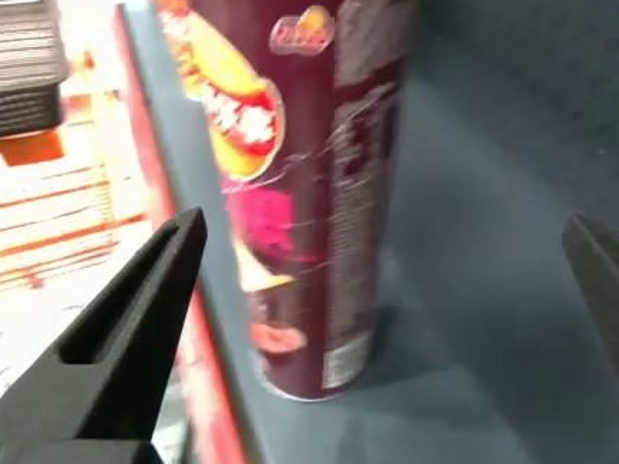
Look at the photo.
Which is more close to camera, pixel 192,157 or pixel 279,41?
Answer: Pixel 279,41
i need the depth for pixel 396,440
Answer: 0.235 m
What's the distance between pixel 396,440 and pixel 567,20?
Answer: 0.313 m
